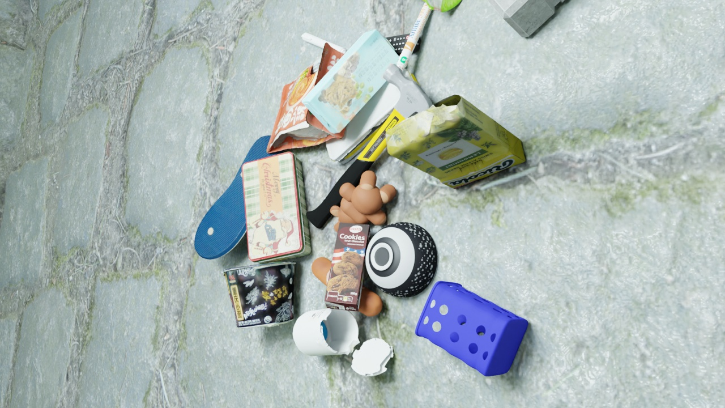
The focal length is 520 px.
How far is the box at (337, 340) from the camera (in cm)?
85.1
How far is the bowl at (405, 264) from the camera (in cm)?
81.5
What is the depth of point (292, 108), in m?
0.965
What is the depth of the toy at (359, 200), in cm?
88.6
